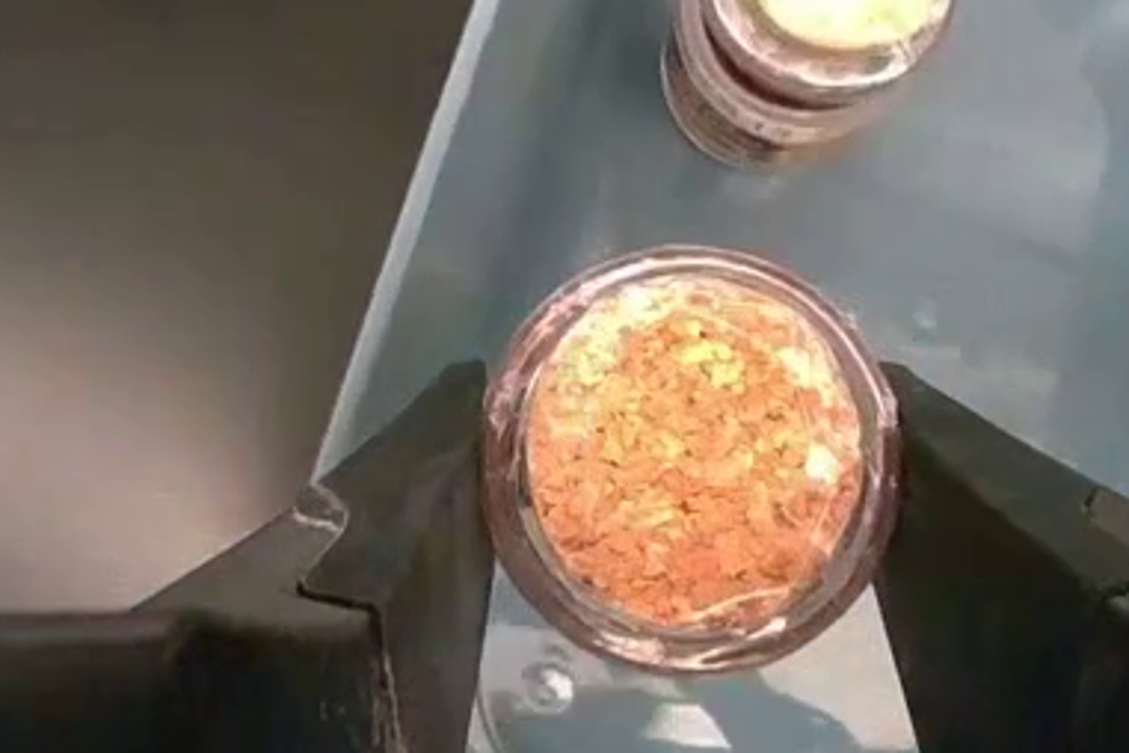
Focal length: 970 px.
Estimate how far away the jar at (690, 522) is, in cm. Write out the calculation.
Real size ≈ 3.8 cm
Endpoints: (690, 247), (690, 671)
Apparent size = 671 - 247 = 424 px
Depth = focal length · real size / apparent size = 970 · 3.8 / 424 = 8.7 cm
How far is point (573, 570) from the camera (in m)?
0.08
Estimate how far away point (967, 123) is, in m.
0.20
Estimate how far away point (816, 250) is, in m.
0.20
